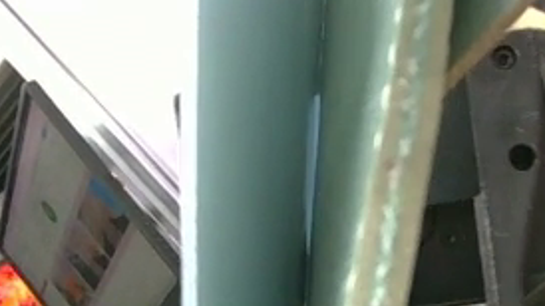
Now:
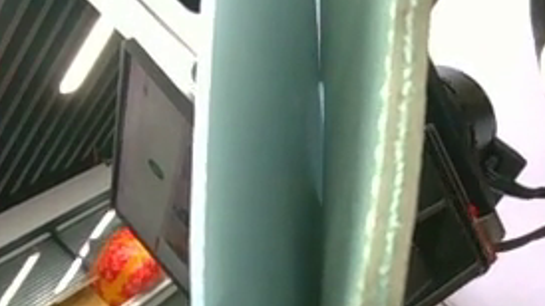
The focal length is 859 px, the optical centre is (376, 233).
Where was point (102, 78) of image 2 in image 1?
out of view
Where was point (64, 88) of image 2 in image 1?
out of view
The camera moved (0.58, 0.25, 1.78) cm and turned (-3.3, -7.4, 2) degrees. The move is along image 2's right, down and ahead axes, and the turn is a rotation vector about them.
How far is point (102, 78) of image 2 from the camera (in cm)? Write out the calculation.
Same point in image 1: out of view, so can't triangulate
Depth ~ 457.4 cm
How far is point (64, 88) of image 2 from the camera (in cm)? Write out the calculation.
Same point in image 1: out of view, so can't triangulate
Depth ~ 430.5 cm
